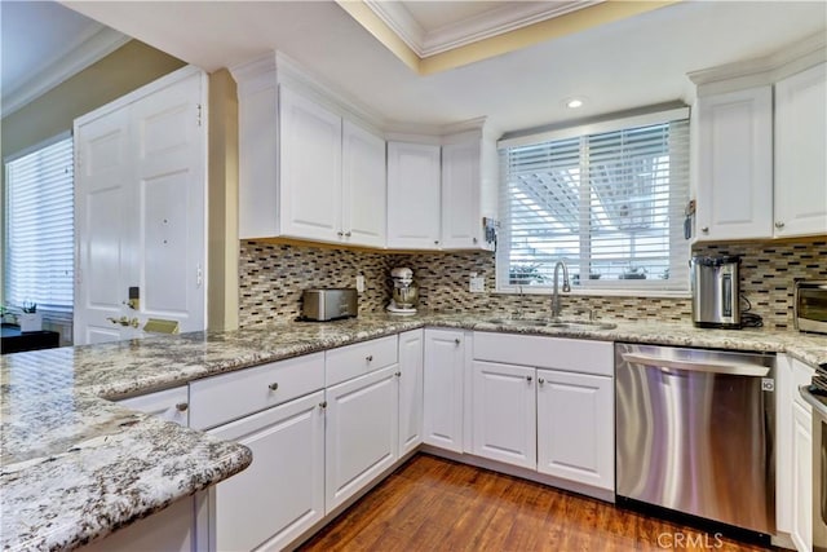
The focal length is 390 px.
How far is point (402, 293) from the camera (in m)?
2.965
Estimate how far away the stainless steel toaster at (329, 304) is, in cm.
235.2
